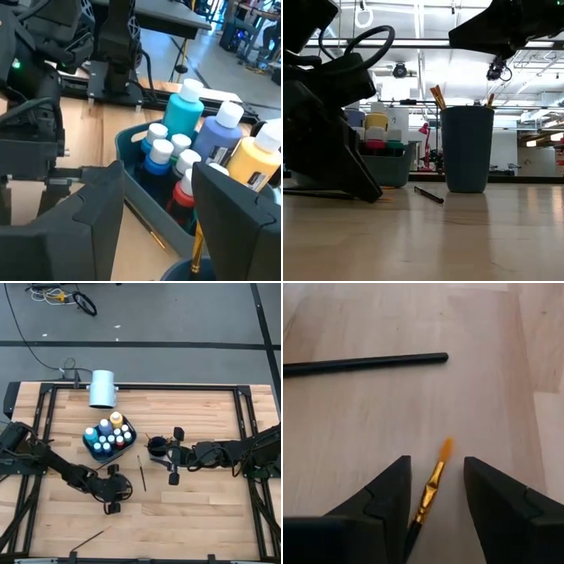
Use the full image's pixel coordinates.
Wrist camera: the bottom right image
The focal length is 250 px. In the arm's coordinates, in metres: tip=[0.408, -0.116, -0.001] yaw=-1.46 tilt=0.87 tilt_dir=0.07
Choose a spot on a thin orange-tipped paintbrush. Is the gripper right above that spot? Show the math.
Thin orange-tipped paintbrush: at (431, 483)
Going straight down, the gripper lands at: (437, 472)
Offset right in the picture ≈ -0.004 m
Offset up in the picture ≈ -0.005 m
Picture right, in the arm's axes = (cos(yaw), sin(yaw)) = (cos(-1.46), sin(-1.46)) = (0.111, -0.994)
Picture up, in the arm's axes = (-sin(yaw), cos(yaw)) = (0.994, 0.111)
Move = offset right * picture right + offset up * picture up = -0.004 * (0.111, -0.994) + (-0.005) * (0.994, 0.111) = (-0.005, 0.003) m
New position = tip + move = (0.408, -0.116) + (-0.005, 0.003) = (0.403, -0.113) m
Distance to move = sqrt((-0.005)^2 + 0.003^2) = 0.006 m
Lined up (within 0.02 m)? 0.006 < 0.02, so yes
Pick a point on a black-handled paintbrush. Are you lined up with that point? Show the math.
Black-handled paintbrush: at (343, 363)
Going straight down, the gripper lands at: (437, 472)
Offset right in the picture ≈ -0.049 m
Offset up in the picture ≈ 0.059 m
Picture right, in the arm's axes = (cos(yaw), sin(yaw)) = (cos(-1.46), sin(-1.46)) = (0.111, -0.994)
Picture up, in the arm's axes = (-sin(yaw), cos(yaw)) = (0.994, 0.111)
Move = offset right * picture right + offset up * picture up = -0.049 * (0.111, -0.994) + 0.059 * (0.994, 0.111) = (0.053, 0.055) m
New position = tip + move = (0.408, -0.116) + (0.053, 0.055) = (0.461, -0.061) m
Distance to move = sqrt(0.053^2 + 0.055^2) = 0.076 m
Lined up (within 0.02 m)? 0.076 >= 0.02, so no
